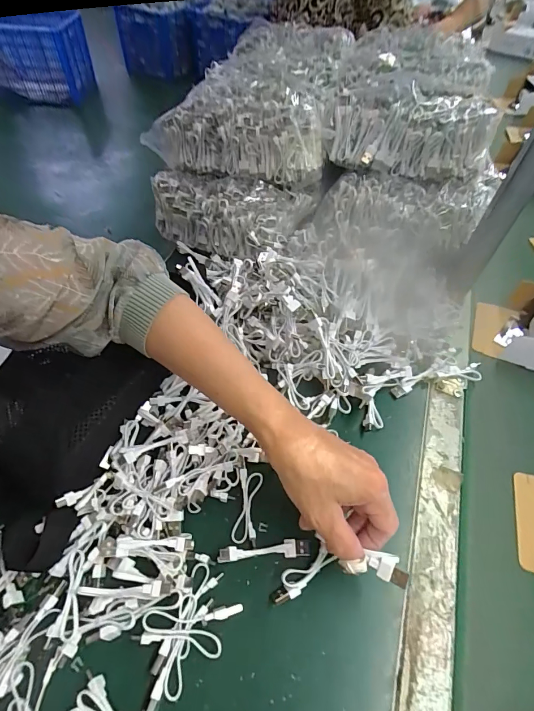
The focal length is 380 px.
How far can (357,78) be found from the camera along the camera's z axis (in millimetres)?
558

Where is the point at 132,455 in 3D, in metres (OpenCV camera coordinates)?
(-0.125, 0.093, 0.349)

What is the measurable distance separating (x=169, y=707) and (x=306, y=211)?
22.55 inches

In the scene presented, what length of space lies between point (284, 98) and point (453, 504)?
0.503m

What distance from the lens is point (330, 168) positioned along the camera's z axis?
54.7 cm

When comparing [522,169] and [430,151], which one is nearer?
[522,169]

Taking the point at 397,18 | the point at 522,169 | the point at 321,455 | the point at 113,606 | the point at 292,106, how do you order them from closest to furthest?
the point at 321,455, the point at 113,606, the point at 522,169, the point at 292,106, the point at 397,18

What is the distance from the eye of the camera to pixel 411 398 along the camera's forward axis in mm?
432

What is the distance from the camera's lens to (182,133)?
497 millimetres

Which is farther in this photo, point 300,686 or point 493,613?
point 493,613

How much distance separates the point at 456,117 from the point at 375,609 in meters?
0.547

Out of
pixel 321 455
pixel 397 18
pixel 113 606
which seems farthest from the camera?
pixel 397 18

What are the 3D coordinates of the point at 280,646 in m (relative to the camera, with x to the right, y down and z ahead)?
(0.010, 0.228, 0.294)

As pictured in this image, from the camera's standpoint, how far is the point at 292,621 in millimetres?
303

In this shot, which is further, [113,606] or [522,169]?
[522,169]

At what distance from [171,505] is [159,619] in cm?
8.3

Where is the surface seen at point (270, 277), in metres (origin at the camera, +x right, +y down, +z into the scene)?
(0.003, -0.085, 0.412)

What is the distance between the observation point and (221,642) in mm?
290

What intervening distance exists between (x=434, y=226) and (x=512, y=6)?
59.76 inches

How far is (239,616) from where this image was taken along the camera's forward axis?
304 mm

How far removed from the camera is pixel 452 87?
532mm

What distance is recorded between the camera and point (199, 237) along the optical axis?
0.545 metres

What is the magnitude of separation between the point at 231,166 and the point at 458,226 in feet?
1.059
